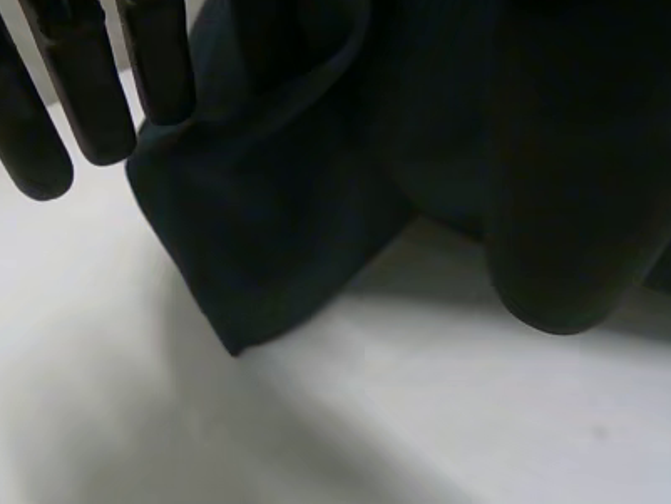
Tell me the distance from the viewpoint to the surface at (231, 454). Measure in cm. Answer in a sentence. The camera is 28.2 centimetres from the surface at (231, 454).
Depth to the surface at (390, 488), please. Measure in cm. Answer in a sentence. It's roughly 26.0 centimetres from the lens.
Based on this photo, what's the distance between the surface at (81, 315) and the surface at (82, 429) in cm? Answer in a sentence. They're about 8.4 centimetres apart.
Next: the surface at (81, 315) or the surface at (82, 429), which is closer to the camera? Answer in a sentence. The surface at (82, 429) is nearer.
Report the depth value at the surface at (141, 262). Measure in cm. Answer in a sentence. The camera is 39.7 centimetres from the surface at (141, 262).
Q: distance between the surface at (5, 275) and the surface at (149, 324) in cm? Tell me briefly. Estimated: 13.0 centimetres.
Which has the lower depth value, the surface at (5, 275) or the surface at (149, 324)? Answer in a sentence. The surface at (149, 324) is in front.
